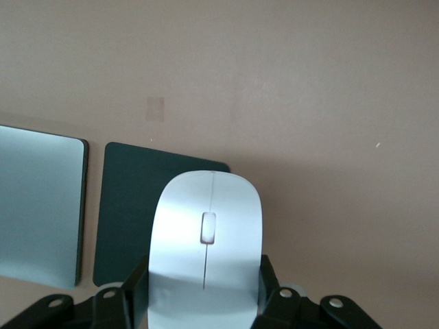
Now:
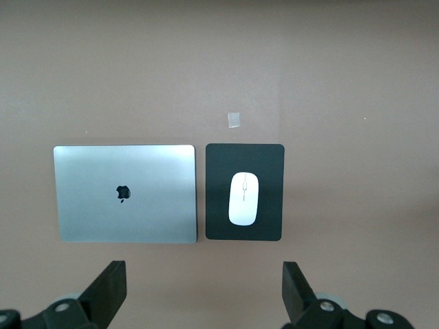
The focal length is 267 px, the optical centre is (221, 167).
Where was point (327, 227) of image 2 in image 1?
hidden
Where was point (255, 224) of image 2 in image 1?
hidden
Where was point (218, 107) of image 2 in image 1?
[132, 84]
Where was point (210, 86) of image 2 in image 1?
[123, 46]
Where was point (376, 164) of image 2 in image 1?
[378, 224]
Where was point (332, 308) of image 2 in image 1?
on the gripper
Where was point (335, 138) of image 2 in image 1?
[317, 169]
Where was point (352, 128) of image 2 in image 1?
[350, 157]
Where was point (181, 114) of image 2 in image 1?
[72, 86]
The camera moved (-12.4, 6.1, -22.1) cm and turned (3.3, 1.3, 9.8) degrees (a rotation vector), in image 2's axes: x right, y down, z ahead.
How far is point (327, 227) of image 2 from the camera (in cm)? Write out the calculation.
Match in image 1: hidden, so can't triangulate
Depth ~ 56.4 cm
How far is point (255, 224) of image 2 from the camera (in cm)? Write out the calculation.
Match in image 1: hidden, so can't triangulate
Depth ~ 56.9 cm
